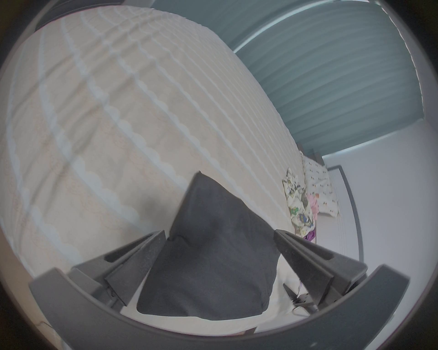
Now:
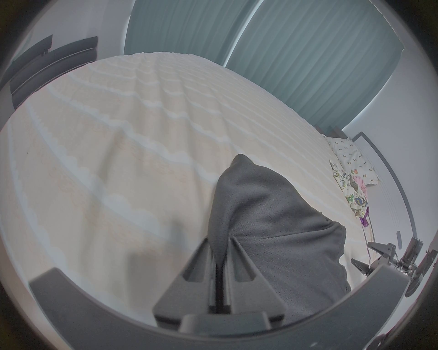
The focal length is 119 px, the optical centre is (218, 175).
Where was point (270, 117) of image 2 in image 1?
[230, 93]
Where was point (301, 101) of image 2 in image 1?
[293, 113]
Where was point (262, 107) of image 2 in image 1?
[229, 84]
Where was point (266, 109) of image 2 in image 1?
[233, 88]
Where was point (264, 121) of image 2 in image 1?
[213, 89]
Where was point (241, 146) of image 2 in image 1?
[147, 84]
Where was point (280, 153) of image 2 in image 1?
[199, 112]
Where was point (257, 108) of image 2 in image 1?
[219, 80]
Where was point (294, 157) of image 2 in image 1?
[224, 127]
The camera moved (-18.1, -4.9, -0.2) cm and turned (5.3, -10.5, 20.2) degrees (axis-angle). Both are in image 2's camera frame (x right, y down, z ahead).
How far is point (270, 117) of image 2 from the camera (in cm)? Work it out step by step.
In image 1: (230, 93)
Lens distortion: too large to triangulate
Depth ≈ 39.4 cm
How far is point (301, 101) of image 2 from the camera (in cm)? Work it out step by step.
In image 1: (293, 113)
Lens distortion: too large to triangulate
Depth ≈ 112.7 cm
